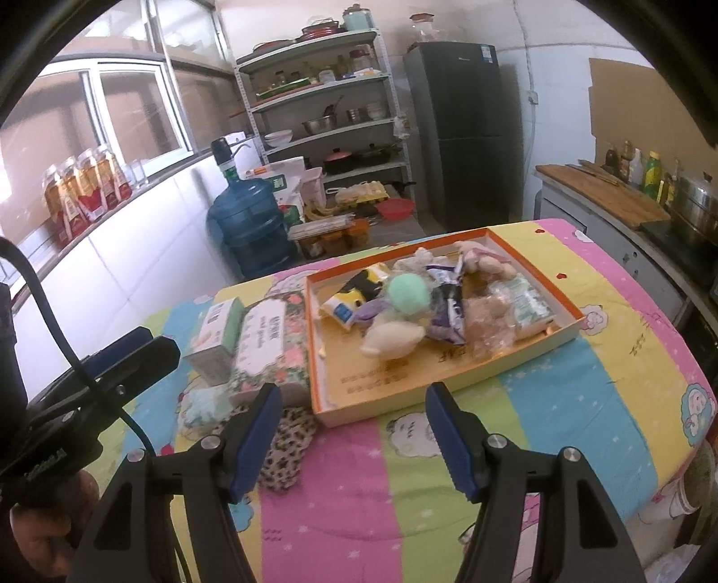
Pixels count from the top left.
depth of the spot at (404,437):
23.2 centimeters
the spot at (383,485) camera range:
20.2 centimeters
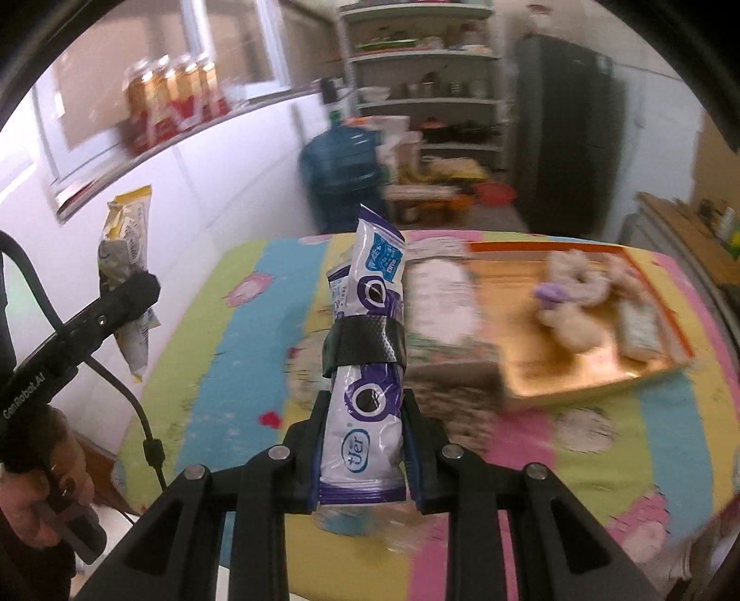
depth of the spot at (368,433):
9.1 centimeters
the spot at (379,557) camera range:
17.2 centimeters
